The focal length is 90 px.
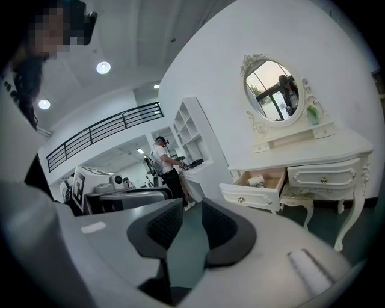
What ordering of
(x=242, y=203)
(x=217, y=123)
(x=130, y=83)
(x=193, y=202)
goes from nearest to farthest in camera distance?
(x=242, y=203), (x=217, y=123), (x=193, y=202), (x=130, y=83)

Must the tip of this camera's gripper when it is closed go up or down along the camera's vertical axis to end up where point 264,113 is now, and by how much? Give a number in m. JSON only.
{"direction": "up", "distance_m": 0.431}

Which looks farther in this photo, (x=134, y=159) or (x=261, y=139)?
(x=134, y=159)

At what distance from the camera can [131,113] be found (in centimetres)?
320.1

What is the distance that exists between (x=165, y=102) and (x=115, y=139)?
2409 millimetres

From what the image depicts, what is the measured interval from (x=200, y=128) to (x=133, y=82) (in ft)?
14.310

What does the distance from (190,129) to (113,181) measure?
60.70 inches

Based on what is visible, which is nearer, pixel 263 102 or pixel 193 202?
pixel 263 102

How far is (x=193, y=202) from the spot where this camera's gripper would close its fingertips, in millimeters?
2089

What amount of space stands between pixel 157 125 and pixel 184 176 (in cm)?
250.9

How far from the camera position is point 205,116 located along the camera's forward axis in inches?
56.60

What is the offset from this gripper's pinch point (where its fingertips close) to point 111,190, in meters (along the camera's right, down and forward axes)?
(-0.153, 0.019, 0.029)

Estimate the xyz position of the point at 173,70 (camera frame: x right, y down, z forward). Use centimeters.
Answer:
(-42.5, -189.4, 161.0)

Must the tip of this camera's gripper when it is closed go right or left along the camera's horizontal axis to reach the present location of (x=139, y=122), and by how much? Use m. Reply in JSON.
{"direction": "left", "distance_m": 2.134}

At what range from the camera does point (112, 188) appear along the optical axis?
13.9 centimetres

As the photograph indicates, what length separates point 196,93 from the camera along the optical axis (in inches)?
53.94

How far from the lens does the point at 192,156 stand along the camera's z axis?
201.3 cm

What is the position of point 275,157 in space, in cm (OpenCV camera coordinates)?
(56.7, 2.9, 48.4)

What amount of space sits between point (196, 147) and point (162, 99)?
7.561 ft

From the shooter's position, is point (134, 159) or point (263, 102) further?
point (134, 159)

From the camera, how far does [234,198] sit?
49.9 centimetres

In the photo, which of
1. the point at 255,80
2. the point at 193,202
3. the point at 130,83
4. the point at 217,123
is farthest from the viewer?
the point at 130,83

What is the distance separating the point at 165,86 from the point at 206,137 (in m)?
2.237

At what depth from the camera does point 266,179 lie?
1.755 feet

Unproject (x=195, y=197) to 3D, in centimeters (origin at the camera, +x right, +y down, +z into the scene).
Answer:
(7.9, 97.6, 185.4)

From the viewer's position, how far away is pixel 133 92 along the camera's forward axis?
338.6cm

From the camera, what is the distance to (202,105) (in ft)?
4.529
